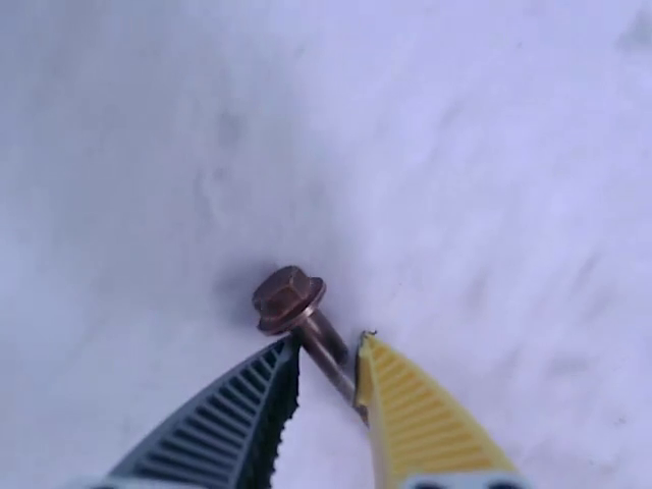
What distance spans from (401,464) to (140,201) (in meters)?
0.08

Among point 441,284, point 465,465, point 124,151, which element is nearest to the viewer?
point 465,465

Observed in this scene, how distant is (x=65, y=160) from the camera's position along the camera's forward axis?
10.3cm

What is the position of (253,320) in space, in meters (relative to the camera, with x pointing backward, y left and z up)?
(-0.121, 0.017, -0.021)

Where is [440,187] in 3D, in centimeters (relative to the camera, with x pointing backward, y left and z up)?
(-11.7, -3.1, 1.3)

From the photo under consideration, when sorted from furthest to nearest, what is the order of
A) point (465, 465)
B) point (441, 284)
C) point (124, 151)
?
point (441, 284)
point (124, 151)
point (465, 465)

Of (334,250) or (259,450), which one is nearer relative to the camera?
(259,450)

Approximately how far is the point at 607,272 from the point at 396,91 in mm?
81

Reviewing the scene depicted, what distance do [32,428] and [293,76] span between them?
11.2cm

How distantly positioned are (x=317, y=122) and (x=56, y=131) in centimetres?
5.7

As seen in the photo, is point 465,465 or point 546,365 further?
point 546,365

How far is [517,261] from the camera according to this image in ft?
0.41

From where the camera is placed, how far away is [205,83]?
0.336 feet

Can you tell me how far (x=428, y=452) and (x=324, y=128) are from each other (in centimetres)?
7.2

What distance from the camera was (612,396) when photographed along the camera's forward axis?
0.15 meters

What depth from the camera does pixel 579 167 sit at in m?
0.12

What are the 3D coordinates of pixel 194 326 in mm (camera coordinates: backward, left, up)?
(-119, 31, -23)

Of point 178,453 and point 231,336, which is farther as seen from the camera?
point 231,336

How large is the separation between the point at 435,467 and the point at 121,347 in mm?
80

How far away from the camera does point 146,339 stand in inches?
4.66

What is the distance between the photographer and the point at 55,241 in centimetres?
10.8

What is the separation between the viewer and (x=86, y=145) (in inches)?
4.05

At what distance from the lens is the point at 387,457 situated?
0.08 metres
